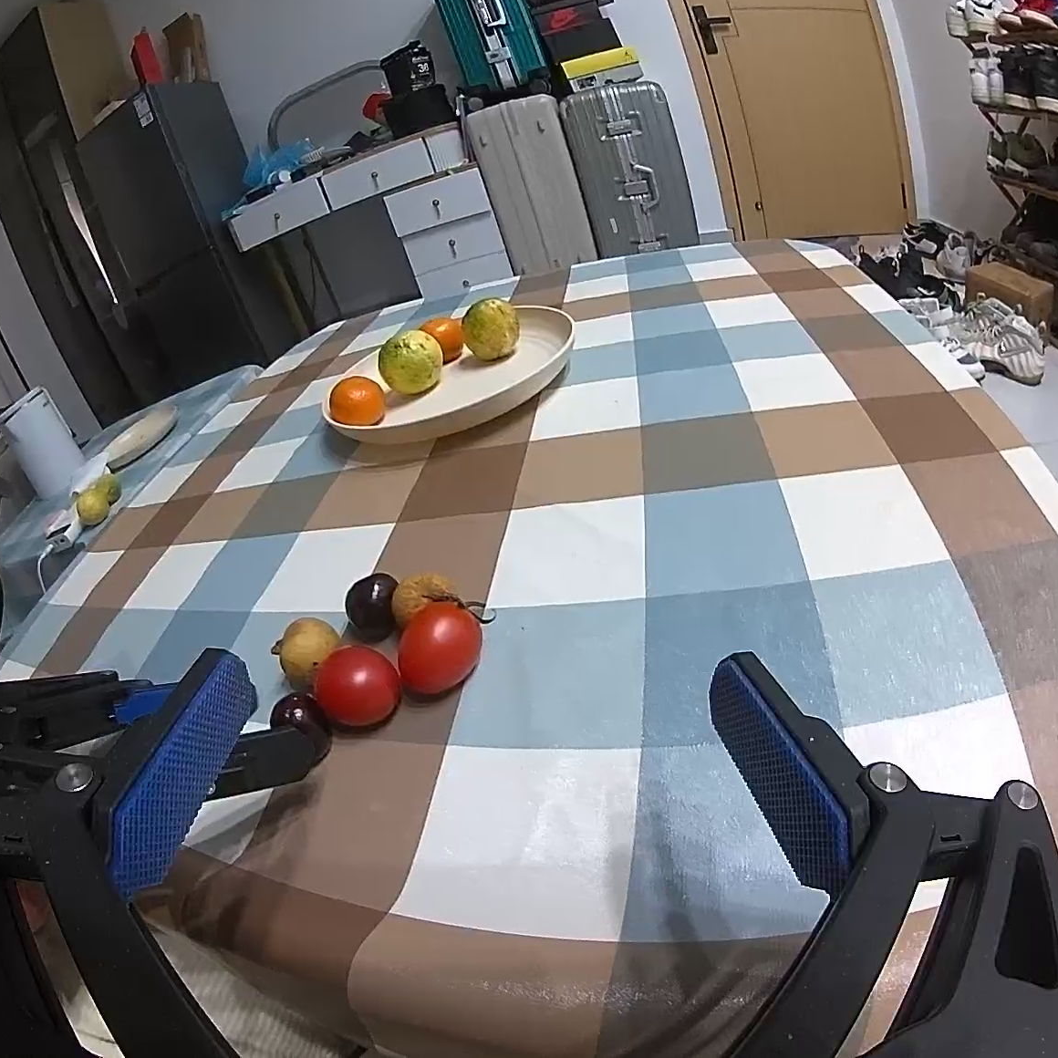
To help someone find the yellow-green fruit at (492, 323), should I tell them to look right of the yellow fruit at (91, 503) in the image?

yes

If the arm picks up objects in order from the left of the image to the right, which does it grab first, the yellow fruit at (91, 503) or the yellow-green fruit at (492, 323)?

the yellow fruit

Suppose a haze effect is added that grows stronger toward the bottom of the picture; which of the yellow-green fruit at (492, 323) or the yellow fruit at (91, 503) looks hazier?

the yellow fruit

